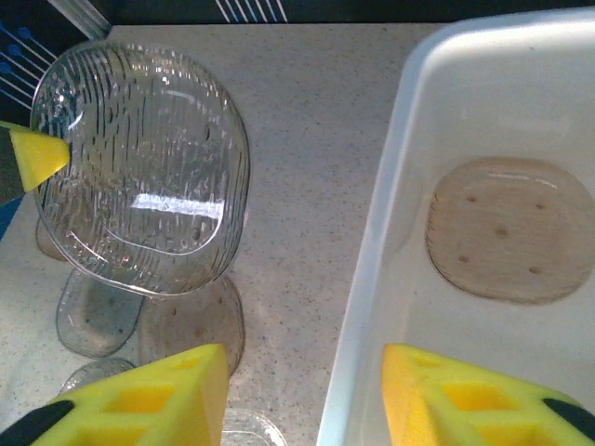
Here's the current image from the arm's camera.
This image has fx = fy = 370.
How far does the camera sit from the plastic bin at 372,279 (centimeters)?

21.8

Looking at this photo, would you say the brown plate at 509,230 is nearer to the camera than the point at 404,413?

No

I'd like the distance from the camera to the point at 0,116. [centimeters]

63.5

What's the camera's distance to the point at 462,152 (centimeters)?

37.1

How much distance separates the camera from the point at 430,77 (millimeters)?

258

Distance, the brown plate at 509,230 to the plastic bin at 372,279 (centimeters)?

21.6

